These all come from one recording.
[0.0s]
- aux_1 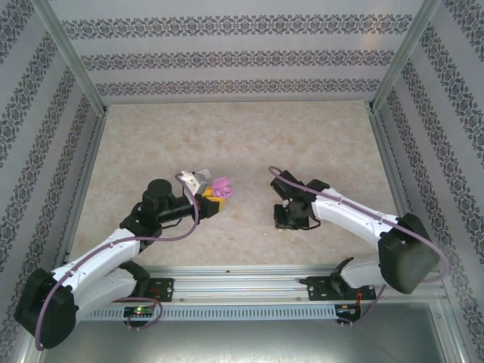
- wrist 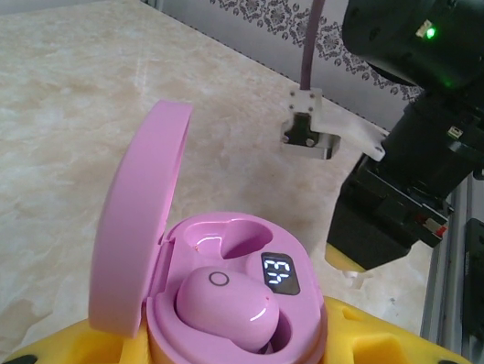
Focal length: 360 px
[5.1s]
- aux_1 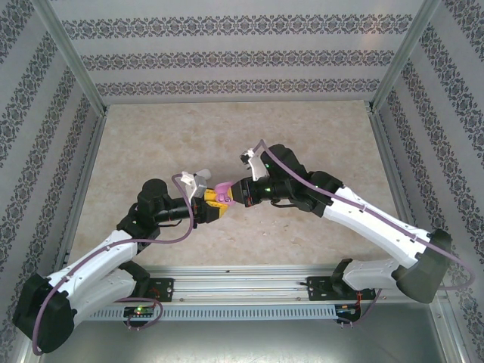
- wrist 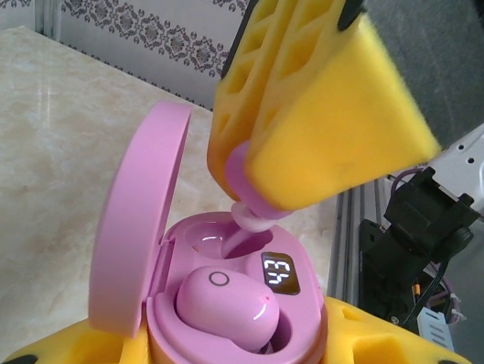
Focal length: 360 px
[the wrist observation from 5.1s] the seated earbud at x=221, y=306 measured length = 0.8 in
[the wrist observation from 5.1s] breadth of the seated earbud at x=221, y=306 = 0.5 in
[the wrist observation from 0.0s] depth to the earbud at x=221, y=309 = 2.7 in
